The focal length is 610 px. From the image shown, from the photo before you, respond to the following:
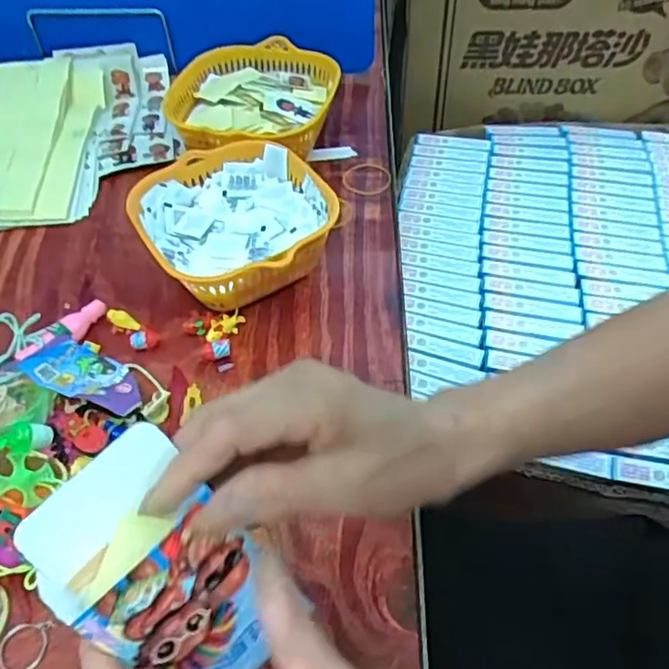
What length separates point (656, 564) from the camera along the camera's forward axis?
0.461 m

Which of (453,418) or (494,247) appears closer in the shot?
(453,418)

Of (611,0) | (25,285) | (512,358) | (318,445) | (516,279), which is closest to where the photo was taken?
(318,445)

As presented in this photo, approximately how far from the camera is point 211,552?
0.243m

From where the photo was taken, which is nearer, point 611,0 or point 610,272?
point 610,272

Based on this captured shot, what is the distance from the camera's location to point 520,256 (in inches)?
25.02

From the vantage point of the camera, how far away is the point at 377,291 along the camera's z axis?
0.473m

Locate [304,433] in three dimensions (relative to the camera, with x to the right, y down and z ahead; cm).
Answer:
(-1.2, 3.9, 24.1)

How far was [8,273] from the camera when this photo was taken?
0.498 meters

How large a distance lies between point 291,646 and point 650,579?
1.149 ft

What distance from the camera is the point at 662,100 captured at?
777 mm

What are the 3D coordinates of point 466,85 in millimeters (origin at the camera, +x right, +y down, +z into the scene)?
(168, -316, 778)

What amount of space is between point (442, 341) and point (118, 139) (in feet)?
1.195

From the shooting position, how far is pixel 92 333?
1.486 ft

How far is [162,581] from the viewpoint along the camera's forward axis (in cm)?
23.2

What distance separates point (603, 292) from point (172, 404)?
0.427m

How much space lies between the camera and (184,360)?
17.17 inches

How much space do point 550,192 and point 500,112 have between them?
6.36 inches

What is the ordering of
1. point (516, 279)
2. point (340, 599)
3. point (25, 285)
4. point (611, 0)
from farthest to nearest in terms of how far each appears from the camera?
1. point (611, 0)
2. point (516, 279)
3. point (25, 285)
4. point (340, 599)

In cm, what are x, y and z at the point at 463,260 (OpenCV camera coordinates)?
(13.3, -7.6, 63.4)

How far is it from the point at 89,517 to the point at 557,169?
2.151 ft

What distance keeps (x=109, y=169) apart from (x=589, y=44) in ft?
1.876

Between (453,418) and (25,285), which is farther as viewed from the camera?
(25,285)
